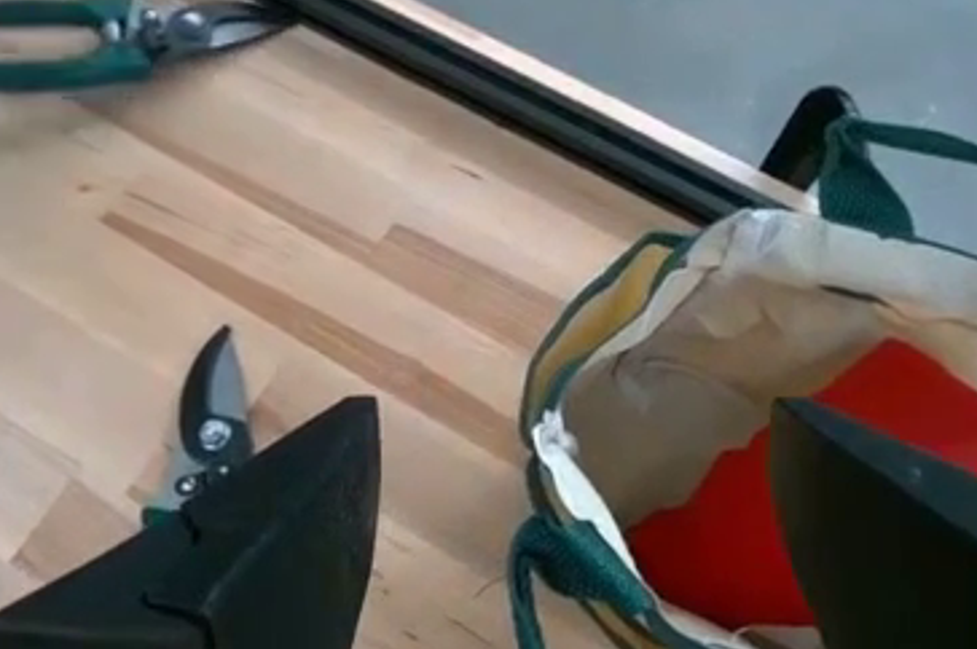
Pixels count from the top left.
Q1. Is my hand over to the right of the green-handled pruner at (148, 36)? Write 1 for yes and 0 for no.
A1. 1

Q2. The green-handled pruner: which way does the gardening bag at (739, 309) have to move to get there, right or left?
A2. Left

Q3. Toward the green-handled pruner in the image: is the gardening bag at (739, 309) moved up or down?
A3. Up

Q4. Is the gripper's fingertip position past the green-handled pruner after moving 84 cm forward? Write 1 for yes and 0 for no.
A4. 1

